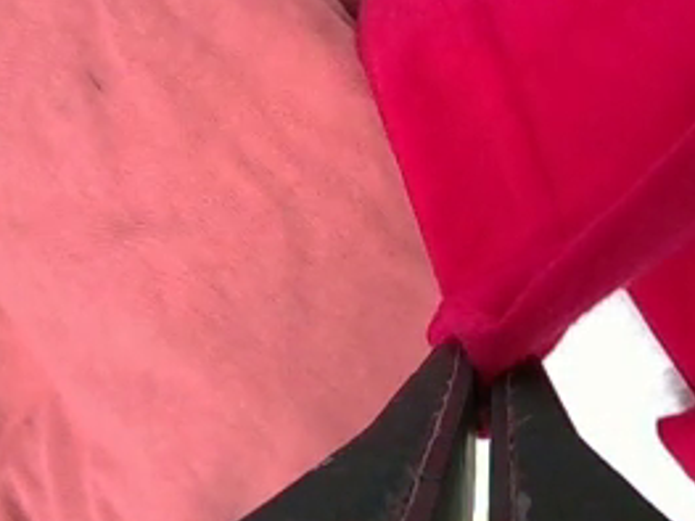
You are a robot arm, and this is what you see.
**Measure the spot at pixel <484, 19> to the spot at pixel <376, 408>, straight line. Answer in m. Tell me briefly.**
I get 0.112 metres.

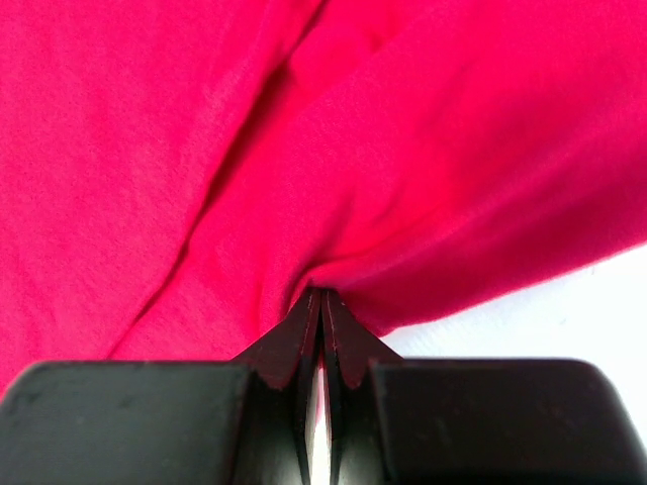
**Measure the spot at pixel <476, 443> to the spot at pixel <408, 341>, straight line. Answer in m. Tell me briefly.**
I get 0.119 metres.

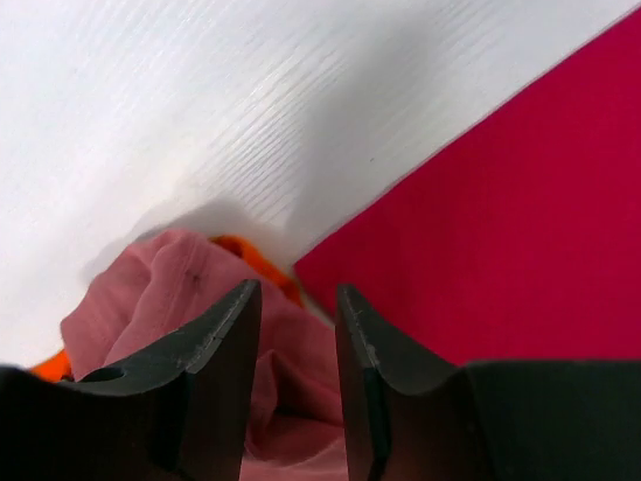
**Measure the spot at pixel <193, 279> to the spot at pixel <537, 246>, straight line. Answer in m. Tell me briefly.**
I get 0.124 metres.

